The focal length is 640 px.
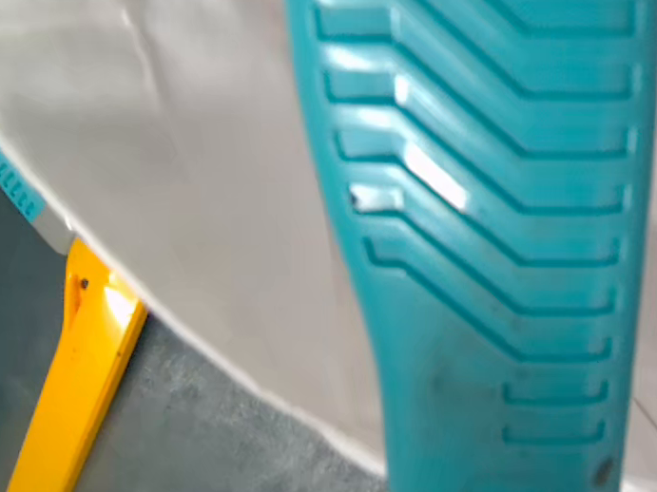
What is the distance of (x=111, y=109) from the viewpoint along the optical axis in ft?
0.362

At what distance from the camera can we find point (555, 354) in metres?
0.061

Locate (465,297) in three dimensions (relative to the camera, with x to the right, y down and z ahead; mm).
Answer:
(14, 5, 61)

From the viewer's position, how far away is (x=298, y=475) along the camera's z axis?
0.313 m

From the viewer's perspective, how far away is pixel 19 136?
4.11 inches

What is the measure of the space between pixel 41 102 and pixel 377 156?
0.217 feet

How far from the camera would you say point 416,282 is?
6.2 centimetres

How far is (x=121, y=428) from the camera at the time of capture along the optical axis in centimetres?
33.4

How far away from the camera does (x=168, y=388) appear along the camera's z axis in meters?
0.327

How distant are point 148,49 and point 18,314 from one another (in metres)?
0.266

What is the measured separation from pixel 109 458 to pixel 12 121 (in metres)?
0.263

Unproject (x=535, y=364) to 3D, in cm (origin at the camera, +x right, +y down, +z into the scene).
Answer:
(2.1, 1.1, 6.2)

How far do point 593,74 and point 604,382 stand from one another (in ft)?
0.096

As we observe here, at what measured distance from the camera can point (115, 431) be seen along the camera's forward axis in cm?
33.5

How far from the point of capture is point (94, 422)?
1.078 feet

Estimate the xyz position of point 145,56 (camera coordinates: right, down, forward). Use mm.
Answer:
(-27, -28, 110)

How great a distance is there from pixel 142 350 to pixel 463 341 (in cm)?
28.6
